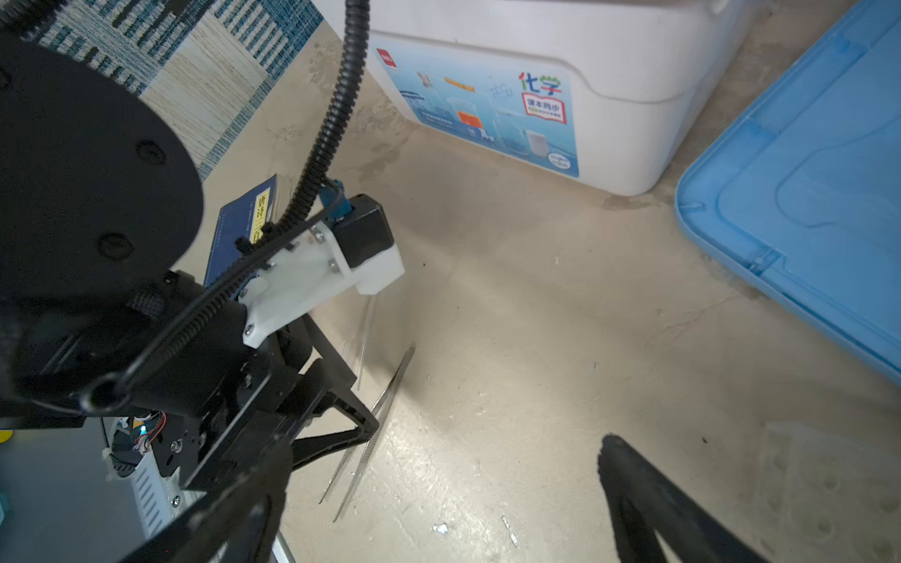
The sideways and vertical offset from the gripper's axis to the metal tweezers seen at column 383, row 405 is 5.1 cm left and 12.6 cm down.
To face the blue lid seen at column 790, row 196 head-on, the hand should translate 22.2 cm right and 4.0 cm up.
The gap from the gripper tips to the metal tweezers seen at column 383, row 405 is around 19.2 cm.
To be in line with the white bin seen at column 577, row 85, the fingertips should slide 7.1 cm right.
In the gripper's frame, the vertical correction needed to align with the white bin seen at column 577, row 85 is 9.7 cm up.
